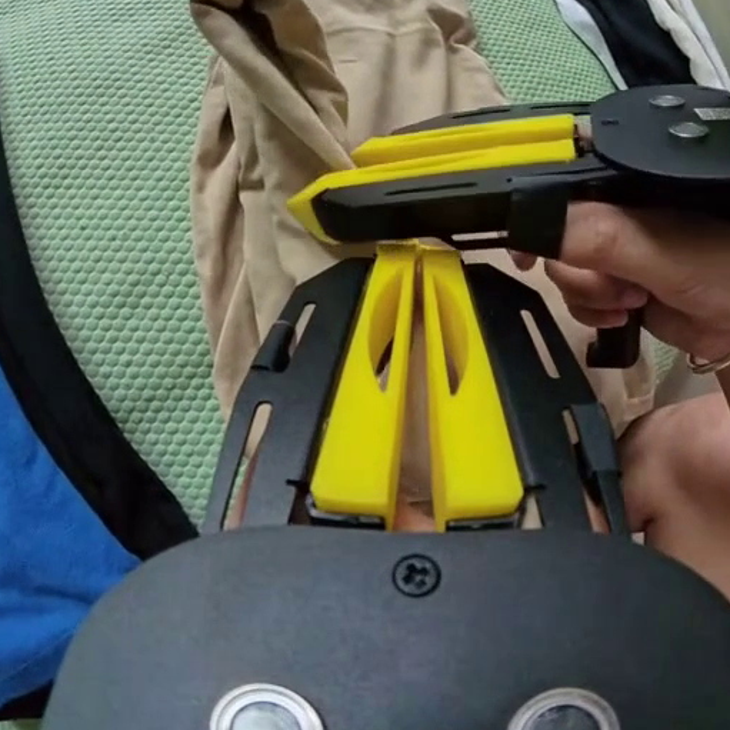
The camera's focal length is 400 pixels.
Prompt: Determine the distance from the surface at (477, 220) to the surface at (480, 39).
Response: 11.5 inches

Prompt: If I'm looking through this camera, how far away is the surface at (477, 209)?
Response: 3.5 inches

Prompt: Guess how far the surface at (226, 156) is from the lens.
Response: 8.2 inches

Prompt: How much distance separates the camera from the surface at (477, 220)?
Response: 3.7 inches

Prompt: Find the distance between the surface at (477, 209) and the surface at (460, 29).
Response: 10.4 inches

